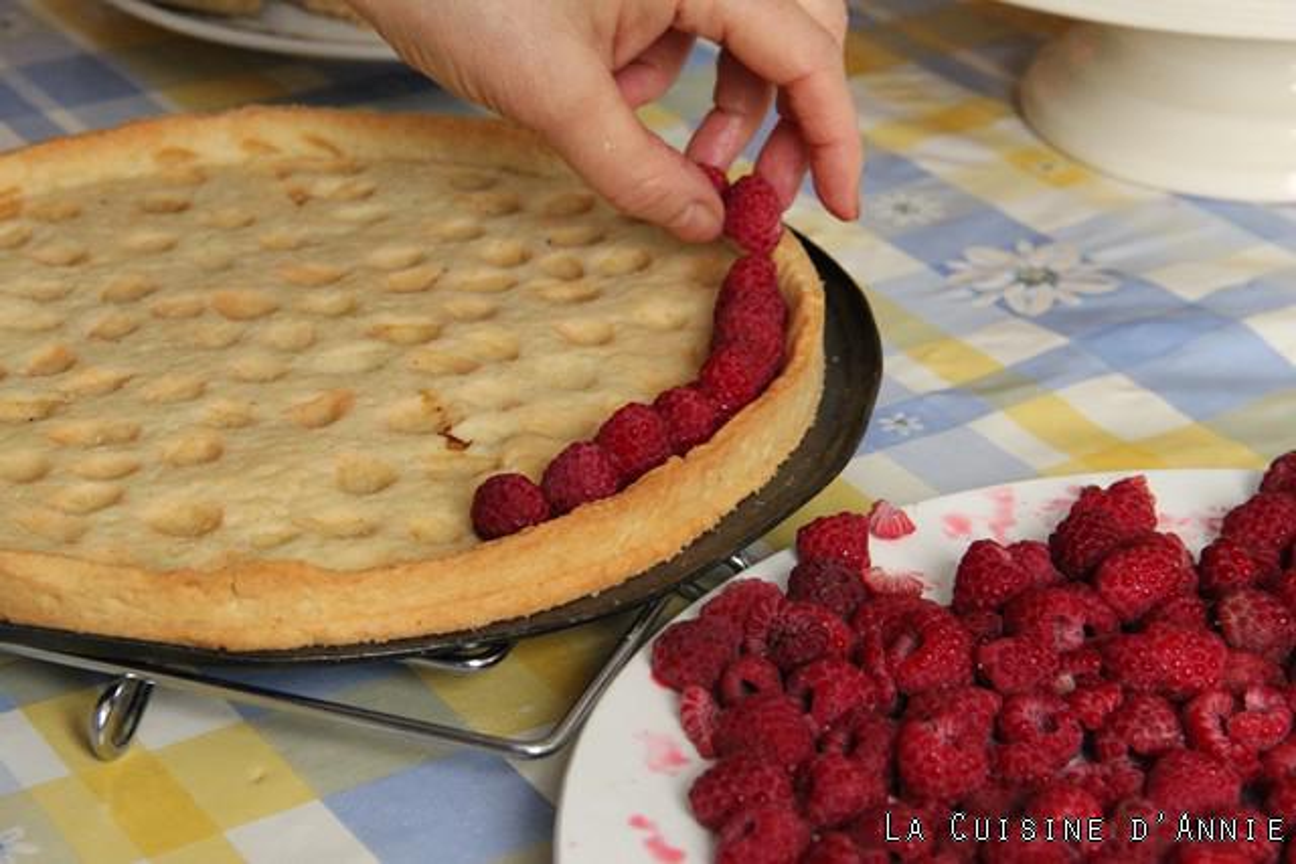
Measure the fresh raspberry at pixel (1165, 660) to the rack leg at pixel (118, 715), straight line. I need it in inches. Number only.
9.8
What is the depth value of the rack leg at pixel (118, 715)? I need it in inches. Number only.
30.4
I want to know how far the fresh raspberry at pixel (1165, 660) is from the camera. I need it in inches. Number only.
29.3
